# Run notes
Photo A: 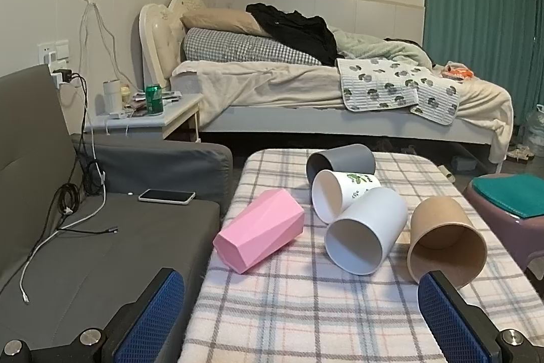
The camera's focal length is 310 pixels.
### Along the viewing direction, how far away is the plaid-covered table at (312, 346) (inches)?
9.7 inches

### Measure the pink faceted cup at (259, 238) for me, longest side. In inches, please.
4.2 inches

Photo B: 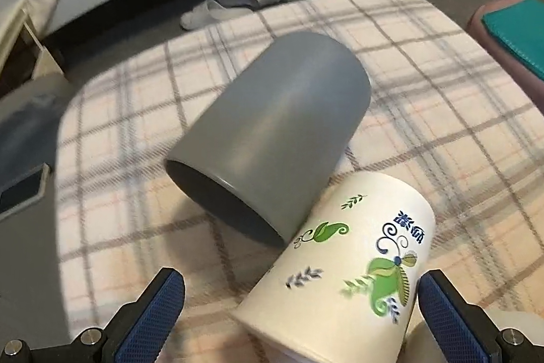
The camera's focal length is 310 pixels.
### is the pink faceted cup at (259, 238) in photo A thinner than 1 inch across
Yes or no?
No

